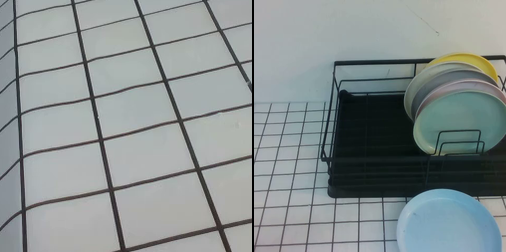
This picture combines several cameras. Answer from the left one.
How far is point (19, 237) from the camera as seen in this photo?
0.317m

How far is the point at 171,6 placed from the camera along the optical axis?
1.458 ft

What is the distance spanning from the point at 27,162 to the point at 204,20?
16.6 centimetres

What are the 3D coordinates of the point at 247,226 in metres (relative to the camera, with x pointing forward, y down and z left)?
(0.303, 0.049, -0.060)

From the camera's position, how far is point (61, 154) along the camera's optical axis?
35.2 cm

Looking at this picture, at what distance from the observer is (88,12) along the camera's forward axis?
1.490 feet

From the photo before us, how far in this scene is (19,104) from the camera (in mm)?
389

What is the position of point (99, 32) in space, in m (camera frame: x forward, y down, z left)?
(0.432, -0.067, 0.019)

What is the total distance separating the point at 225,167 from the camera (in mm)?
330

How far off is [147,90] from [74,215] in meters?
0.100

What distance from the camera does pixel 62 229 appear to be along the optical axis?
0.315 meters

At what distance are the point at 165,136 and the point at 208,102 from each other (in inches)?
1.45

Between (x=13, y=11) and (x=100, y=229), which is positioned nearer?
(x=100, y=229)

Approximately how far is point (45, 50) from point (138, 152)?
123mm

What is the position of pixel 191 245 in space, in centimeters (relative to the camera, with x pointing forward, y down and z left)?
(29.9, 5.8, -3.2)

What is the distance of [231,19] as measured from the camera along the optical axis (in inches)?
16.63

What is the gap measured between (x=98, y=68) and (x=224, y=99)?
8.9cm

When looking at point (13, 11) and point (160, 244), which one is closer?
point (160, 244)

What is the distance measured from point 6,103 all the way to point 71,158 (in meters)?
0.073

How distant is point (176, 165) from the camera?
1.098 feet

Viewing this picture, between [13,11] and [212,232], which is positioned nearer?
[212,232]
